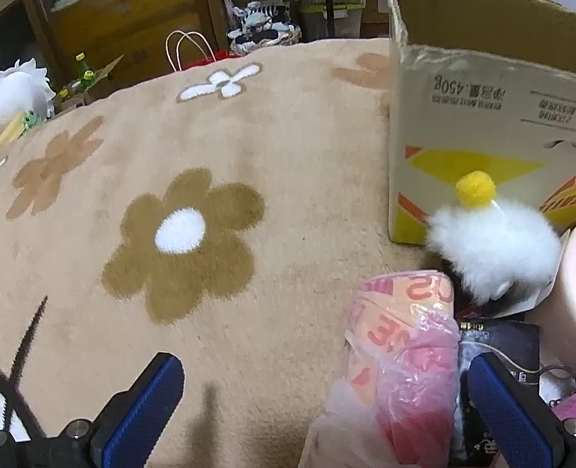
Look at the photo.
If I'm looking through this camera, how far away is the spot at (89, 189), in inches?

10.4

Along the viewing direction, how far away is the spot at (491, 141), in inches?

4.2

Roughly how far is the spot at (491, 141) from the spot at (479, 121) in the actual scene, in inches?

0.4

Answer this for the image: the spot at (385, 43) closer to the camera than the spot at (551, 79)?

No.

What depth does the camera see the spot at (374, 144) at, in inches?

9.1

